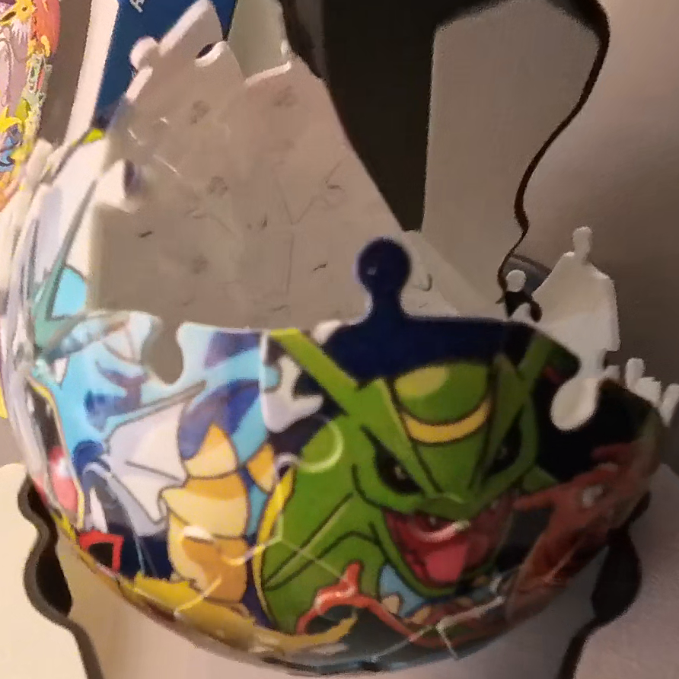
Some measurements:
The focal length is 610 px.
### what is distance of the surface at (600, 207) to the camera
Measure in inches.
7.3 inches.

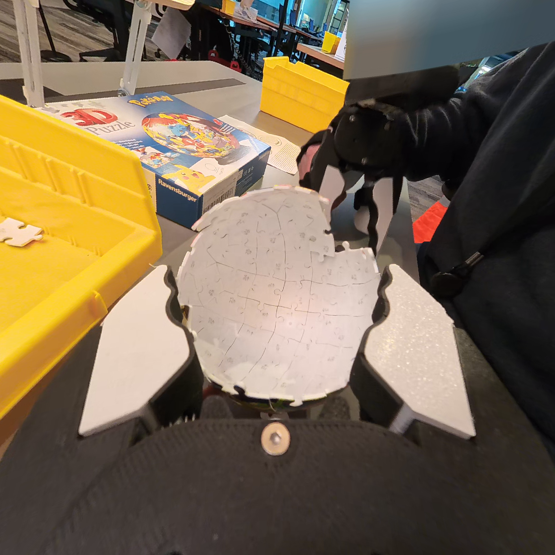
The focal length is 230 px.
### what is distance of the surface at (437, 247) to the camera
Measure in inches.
14.0 inches.

